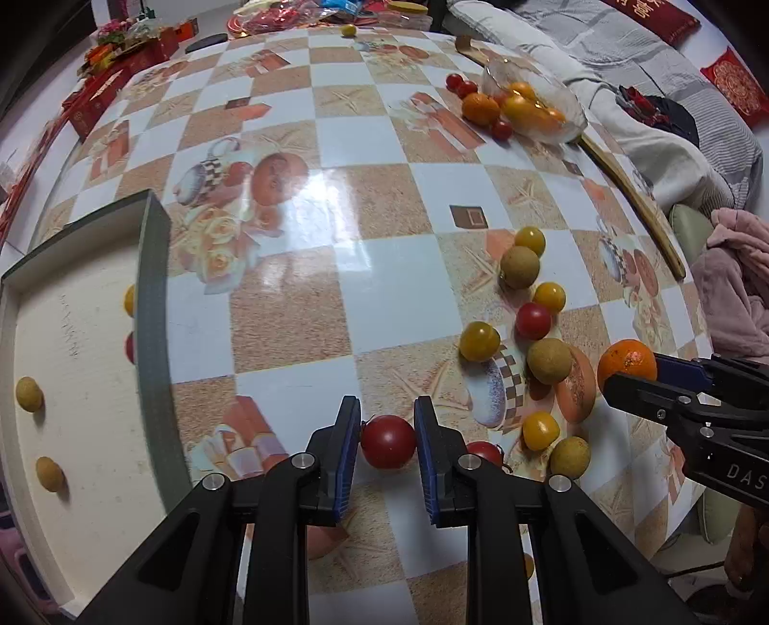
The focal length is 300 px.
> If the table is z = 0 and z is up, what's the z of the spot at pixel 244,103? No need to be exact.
It's 0 millimeters up.
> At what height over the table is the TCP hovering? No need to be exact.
I'd estimate 18 millimeters.
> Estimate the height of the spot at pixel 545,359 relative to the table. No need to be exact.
It's 19 millimeters up.
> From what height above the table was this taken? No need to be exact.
The camera is at 152 millimeters.
